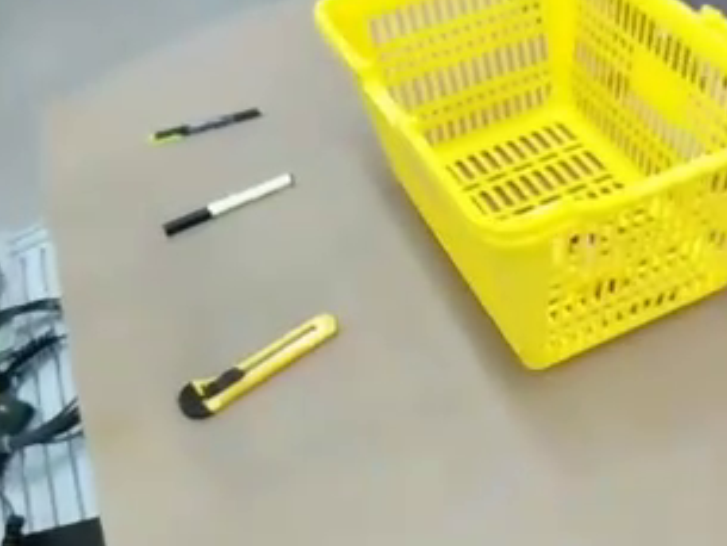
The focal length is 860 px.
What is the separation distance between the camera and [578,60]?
2.598 feet

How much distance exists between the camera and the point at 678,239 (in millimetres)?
564

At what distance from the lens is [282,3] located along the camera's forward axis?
1.142 metres

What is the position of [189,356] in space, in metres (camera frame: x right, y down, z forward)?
(-0.150, 0.070, 0.729)

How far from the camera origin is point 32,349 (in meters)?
0.970

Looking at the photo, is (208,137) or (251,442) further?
(208,137)

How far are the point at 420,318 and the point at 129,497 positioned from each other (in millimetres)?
274

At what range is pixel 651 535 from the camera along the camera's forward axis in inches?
20.98

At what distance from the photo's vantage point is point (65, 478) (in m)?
0.849

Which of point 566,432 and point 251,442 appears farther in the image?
point 251,442

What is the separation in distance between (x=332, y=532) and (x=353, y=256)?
10.60 inches

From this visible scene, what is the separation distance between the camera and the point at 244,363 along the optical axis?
69.7 centimetres

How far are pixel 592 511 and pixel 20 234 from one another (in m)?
0.900

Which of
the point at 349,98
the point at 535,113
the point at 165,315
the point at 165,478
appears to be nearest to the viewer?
the point at 165,478

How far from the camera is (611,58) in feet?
2.406

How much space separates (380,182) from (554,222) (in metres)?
0.366

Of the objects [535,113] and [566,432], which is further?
[535,113]

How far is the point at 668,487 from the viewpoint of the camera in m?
0.555

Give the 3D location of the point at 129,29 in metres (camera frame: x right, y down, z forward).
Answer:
(-0.898, -0.947, 3.169)

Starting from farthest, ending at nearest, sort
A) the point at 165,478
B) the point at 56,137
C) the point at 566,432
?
the point at 56,137
the point at 165,478
the point at 566,432

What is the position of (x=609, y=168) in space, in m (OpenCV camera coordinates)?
(0.226, -0.100, 0.777)

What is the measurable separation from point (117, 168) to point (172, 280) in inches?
8.62

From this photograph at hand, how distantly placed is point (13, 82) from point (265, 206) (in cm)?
270.2
